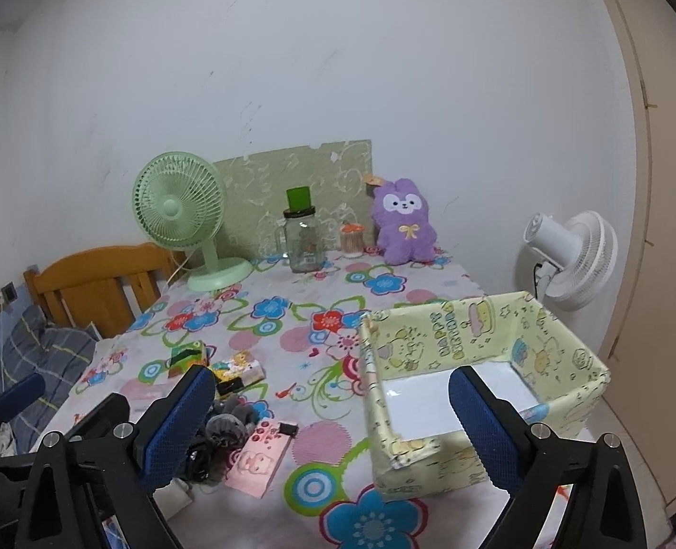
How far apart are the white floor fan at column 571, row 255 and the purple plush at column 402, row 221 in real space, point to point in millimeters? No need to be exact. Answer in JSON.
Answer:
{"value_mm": 463}
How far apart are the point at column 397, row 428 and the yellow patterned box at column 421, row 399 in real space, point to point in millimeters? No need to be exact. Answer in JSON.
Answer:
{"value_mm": 43}
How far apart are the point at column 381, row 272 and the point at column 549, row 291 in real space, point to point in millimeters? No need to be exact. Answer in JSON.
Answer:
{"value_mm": 486}
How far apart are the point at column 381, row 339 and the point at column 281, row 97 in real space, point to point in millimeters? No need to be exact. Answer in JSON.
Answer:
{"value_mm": 634}
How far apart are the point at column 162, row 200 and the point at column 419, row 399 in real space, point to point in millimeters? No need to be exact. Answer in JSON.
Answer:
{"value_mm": 552}
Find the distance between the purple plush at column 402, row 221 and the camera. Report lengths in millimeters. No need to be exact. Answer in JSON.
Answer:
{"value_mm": 626}
